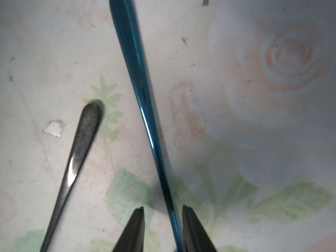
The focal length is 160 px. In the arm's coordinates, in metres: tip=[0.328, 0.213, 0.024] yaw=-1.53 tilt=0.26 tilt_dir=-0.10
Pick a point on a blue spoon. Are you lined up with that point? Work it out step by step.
Blue spoon: pixel (139, 89)
Where the gripper would land: (158, 199)
Gap right in the image: about -0.012 m
Gap up in the image: about 0.069 m
Image right, in the arm's axes = (cos(yaw), sin(yaw)) = (cos(-1.53), sin(-1.53)) = (0.041, -0.999)
Image up, in the arm's axes = (-sin(yaw), cos(yaw)) = (0.999, 0.041)
Move = gap right * image right + gap up * image up = -0.012 * (0.041, -0.999) + 0.069 * (0.999, 0.041) = (0.068, 0.015) m
Goal = tip + move = (0.328, 0.213) + (0.068, 0.015) = (0.396, 0.228) m
Length of the move = sqrt(0.068^2 + 0.015^2) = 0.070 m
Lined up (within 0.02 m)? 0.070 >= 0.02, so no
